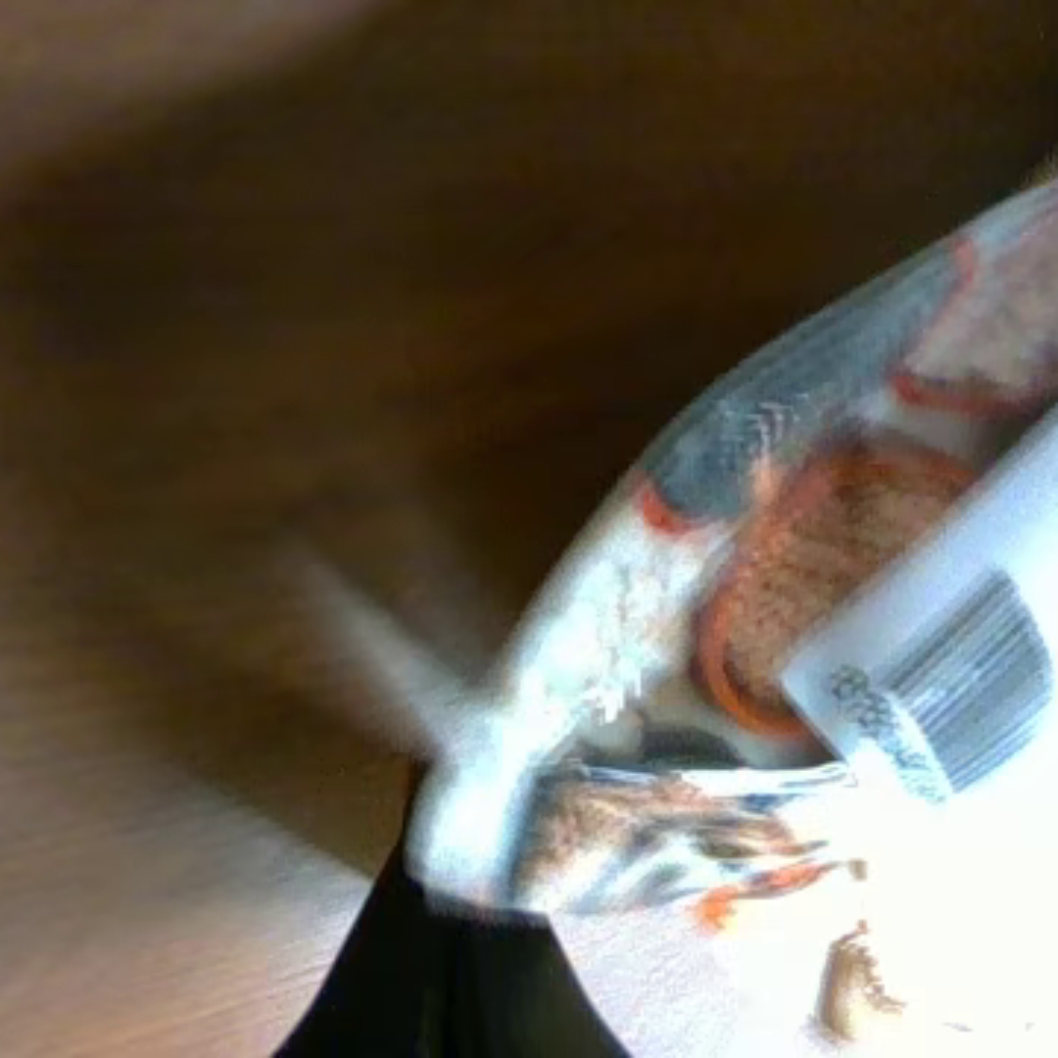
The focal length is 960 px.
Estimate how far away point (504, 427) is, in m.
0.074
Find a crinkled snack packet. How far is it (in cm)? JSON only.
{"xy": [962, 601], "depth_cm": 7.0}
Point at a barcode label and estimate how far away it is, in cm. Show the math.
Location: (968, 680)
Edge pixels: (915, 722), (1040, 639)
Span in the image = sqrt((1040 - 915)**2 + (722 - 639)**2) = 150 px
Real span ~ 1.1 cm
Distance = focal length * real span / span in the image = 960 * 1.1 / 150 = 7.0 cm
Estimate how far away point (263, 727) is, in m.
0.080
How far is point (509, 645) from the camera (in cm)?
8.7
